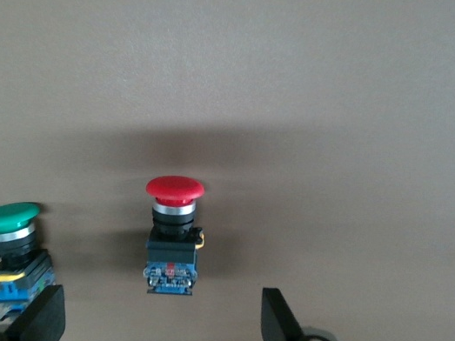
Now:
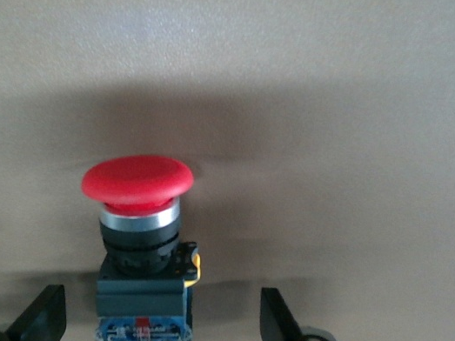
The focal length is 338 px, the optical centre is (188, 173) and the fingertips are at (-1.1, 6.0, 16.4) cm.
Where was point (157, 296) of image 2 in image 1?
[180, 252]
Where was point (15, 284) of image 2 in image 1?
[92, 246]
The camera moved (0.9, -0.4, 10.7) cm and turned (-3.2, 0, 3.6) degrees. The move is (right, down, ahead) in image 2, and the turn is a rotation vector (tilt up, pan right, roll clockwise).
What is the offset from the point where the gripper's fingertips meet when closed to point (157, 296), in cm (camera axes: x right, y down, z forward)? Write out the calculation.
Match in image 1: (180, 252)
Lens distortion: small
Corrected for the turn = (180, 252) rotated by (3.2, 0, -3.6) degrees = (184, 233)
Disparity in y = 233 - 296 = -63 px
Pixels from centre = 233 - 173 = 60 px
Depth = (focal length * move down - pixels from centre * move ahead) / disparity = (338 * (-0.4) - 60 * 10.7) / (-63) = (-135.2 - 642) / (-63) = -777.2 / (-63) = 12.3 cm
Right of the camera = (x - centre x) * depth / focal length = (157 - 188) * 12.3 / 338 = -1.1 cm
Down from the camera = (y - centre y) * depth / focal length = (296 - 173) * 12.3 / 338 = 4.5 cm
Offset = (right, down, depth) - fingertips = (-1.1, 4.5, 12.3) - (-1.1, 6.0, 16.4) = (0.0, -1.5, -4.1) cm
Between the fingers? no
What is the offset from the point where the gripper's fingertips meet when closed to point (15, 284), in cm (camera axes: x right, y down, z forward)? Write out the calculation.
Match in image 1: (92, 246)
Lens distortion: small
Corrected for the turn = (92, 246) rotated by (3.2, 0, -3.6) degrees = (97, 232)
Disparity in x = 97 - 15 = 82 px
Pixels from centre = 97 - 188 = -91 px
Depth = (focal length * move right - pixels from centre * move ahead) / disparity = (338 * 0.9 - (-91) * 10.7) / 82 = (304.2 - (-973.7)) / 82 = 1277.9 / 82 = 15.6 cm
Right of the camera = (x - centre x) * depth / focal length = (15 - 188) * 15.6 / 338 = -8.0 cm
Down from the camera = (y - centre y) * depth / focal length = (284 - 173) * 15.6 / 338 = 5.1 cm
Offset = (right, down, depth) - fingertips = (-8.0, 5.1, 15.6) - (-1.1, 6.0, 16.4) = (-6.9, -0.9, -0.8) cm
Between the fingers? no
